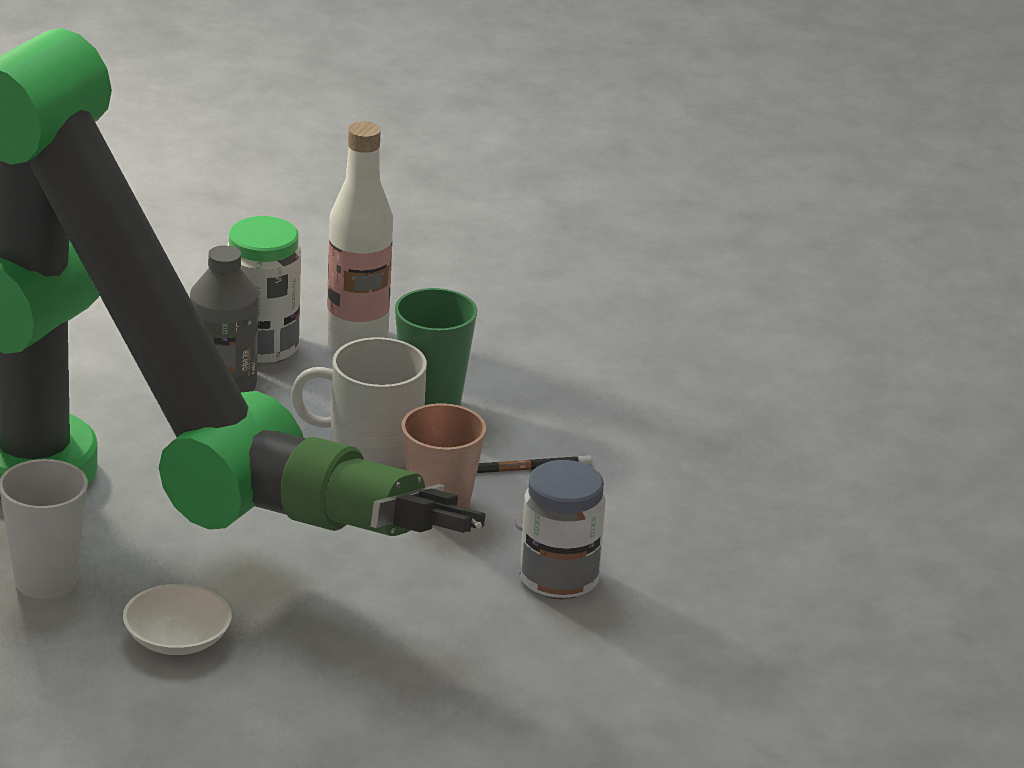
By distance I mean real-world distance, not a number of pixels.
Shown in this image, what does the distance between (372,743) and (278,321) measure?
584 mm

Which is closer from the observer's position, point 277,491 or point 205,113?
point 277,491

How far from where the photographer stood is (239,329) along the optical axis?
3.088 meters

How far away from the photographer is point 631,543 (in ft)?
9.707

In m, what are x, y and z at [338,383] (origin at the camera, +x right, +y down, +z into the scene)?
(-0.156, 0.000, 3.010)

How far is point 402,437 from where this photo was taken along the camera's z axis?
3.025m

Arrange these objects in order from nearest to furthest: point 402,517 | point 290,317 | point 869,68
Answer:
point 402,517 → point 290,317 → point 869,68

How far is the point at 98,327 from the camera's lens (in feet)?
10.569

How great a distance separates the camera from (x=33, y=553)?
2809 mm

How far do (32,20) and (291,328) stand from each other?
782 millimetres

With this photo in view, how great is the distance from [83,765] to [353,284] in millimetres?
669

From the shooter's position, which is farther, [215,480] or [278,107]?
[278,107]

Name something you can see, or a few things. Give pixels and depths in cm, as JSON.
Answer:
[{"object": "bottle", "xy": [360, 246], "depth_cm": 313.5}, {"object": "bowl", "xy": [177, 618], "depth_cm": 282.0}]

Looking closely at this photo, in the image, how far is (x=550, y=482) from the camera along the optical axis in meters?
2.844

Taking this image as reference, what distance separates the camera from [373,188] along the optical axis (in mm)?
3122

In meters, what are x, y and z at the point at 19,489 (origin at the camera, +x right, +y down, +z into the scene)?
(-0.418, 0.090, 2.838)

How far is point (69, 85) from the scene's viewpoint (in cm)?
276.9

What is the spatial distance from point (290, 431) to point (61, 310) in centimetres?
23.0
